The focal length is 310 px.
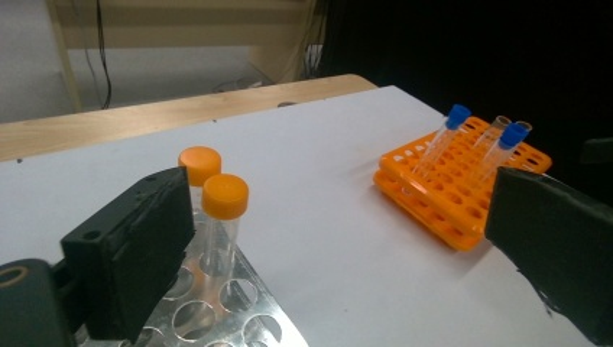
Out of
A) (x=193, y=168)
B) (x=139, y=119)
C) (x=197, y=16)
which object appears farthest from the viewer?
(x=197, y=16)

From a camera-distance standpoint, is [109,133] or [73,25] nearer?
[109,133]

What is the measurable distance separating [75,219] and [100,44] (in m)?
1.30

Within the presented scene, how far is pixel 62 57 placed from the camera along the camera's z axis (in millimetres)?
1230

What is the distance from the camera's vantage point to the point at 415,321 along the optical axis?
0.25m

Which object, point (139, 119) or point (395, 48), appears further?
point (395, 48)

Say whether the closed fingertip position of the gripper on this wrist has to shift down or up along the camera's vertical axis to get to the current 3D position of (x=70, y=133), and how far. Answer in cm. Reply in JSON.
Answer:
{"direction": "up", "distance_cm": 4.9}

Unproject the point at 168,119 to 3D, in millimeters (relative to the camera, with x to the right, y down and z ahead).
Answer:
(-188, -74, 428)

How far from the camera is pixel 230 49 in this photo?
2.32 metres

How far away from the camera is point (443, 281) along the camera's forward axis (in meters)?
0.29

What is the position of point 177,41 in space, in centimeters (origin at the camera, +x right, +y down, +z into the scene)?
(-59.7, -61.3, 144.4)

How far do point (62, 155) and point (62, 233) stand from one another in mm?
104

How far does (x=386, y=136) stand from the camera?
0.47 m

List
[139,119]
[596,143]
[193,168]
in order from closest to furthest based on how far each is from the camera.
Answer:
[193,168]
[596,143]
[139,119]

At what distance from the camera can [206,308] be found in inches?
5.99

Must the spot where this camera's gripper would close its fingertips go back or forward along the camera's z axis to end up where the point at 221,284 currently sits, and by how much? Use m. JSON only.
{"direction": "forward", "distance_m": 0.052}

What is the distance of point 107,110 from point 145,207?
16.68 inches

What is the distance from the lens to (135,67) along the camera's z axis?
6.095ft

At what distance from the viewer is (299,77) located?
190.3 centimetres

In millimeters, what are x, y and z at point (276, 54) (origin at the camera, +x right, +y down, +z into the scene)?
(-184, -748, 1962)

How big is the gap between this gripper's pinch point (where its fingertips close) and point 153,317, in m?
0.11

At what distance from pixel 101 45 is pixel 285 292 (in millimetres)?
1419

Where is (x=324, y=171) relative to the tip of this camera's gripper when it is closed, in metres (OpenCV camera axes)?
(0.012, -0.005, 0.267)

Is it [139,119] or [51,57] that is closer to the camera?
[139,119]

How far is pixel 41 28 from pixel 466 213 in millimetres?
2826

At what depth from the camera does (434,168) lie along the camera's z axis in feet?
1.13

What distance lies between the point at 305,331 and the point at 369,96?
0.45 metres
